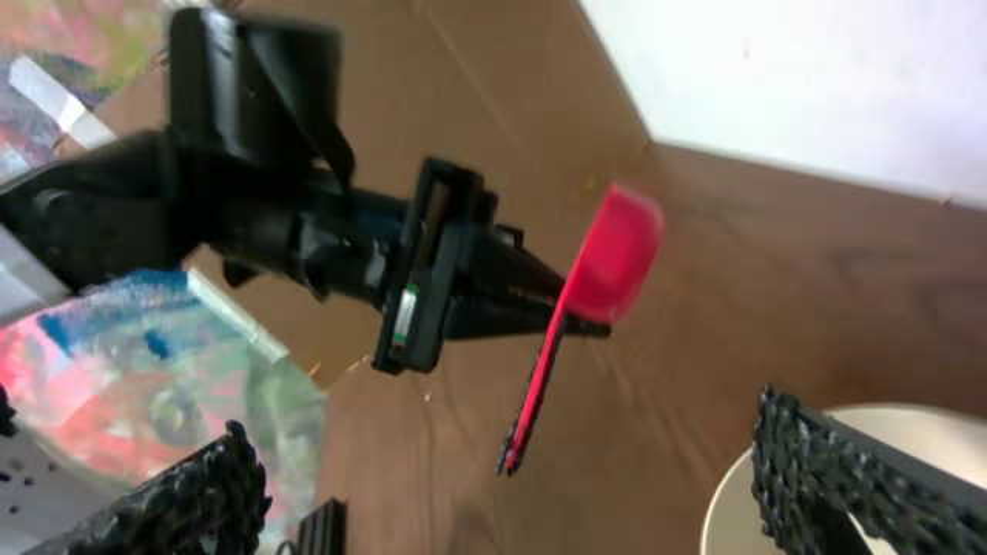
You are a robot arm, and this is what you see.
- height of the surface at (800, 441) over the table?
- ~30.7 centimetres
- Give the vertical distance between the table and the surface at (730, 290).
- ~0.0 centimetres
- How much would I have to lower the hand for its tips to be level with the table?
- ~32.2 centimetres
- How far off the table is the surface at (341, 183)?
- ~35.8 centimetres
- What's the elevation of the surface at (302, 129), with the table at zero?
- ~38.8 centimetres
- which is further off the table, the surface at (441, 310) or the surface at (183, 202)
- The surface at (183, 202)
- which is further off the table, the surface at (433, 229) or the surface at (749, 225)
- The surface at (433, 229)
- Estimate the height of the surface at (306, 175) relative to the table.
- ~37.1 centimetres
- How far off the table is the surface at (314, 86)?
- ~39.8 centimetres
